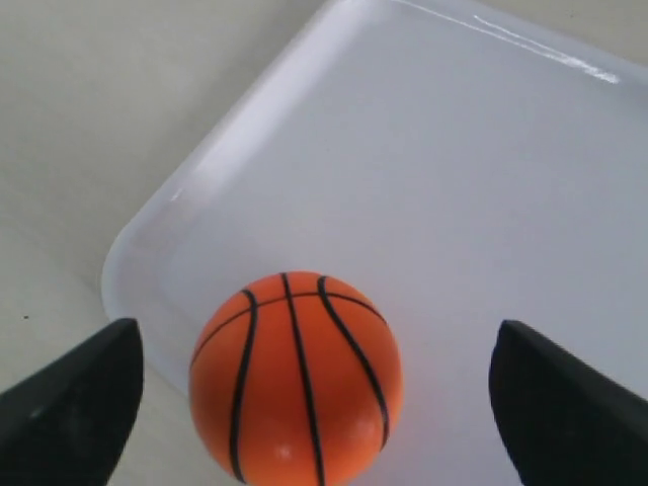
Is the part of the tray @ (486, 163) lost if only the right half of the frame is kept? -> no
Which way should the tray @ (486, 163) slide to reach the farther side edge of the photo, left or right? -> left
